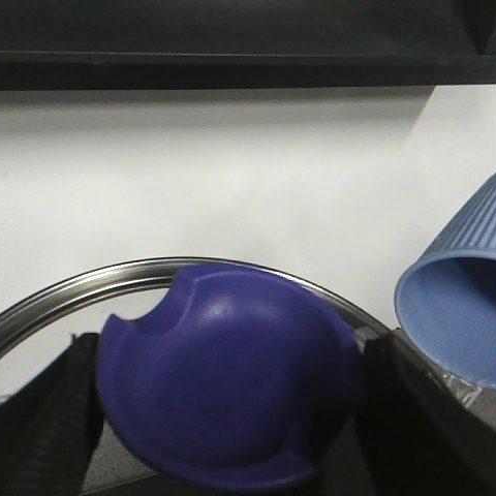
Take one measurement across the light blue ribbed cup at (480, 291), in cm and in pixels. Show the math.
Actual size: about 10.4 cm
Edge pixels: (480, 189), (480, 384)
Size in the image = 384 - 189 = 195 px
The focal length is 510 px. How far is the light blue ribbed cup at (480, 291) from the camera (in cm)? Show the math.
Depth = focal length * actual size / size in the image = 510 * 10.4 / 195 = 27.2 cm
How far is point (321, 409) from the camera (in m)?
0.108
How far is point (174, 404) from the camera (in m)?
0.107
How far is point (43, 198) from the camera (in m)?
0.379
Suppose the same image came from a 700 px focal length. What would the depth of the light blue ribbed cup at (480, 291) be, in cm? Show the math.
Depth = focal length * actual size / size in the image = 700 * 10.4 / 195 = 37.3 cm
